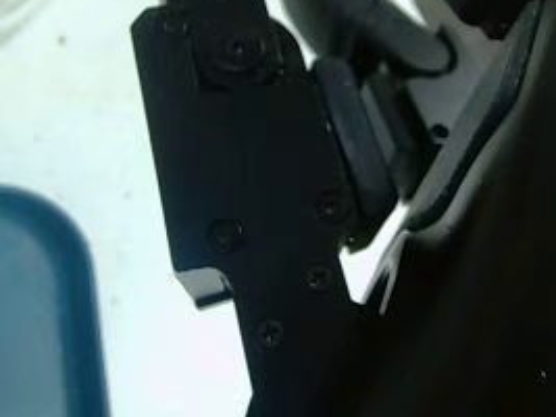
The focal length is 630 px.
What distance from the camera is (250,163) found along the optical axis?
0.079m

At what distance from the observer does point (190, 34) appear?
0.084 metres

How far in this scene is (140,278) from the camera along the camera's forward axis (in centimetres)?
28.1

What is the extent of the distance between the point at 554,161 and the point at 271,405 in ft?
0.128

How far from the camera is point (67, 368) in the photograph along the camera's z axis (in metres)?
0.245

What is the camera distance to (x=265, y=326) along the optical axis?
0.239ft

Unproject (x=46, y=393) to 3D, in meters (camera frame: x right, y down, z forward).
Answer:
(-0.076, 0.060, 0.239)

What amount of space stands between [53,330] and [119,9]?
150 mm

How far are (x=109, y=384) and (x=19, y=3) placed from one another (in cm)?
15.6

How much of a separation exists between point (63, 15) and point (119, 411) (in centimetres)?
16.5

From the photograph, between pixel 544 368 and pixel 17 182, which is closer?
pixel 544 368

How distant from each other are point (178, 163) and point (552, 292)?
1.79 inches

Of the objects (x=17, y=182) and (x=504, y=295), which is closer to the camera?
(x=504, y=295)

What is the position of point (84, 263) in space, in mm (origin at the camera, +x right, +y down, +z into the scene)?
(-70, 19, 251)

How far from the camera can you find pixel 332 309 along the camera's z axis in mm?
73

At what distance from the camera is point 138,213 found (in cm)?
28.8

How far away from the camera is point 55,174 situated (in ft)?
0.874

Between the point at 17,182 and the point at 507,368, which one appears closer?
the point at 507,368

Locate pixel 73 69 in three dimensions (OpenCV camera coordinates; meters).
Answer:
(-0.087, -0.061, 0.283)

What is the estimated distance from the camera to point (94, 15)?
0.971ft
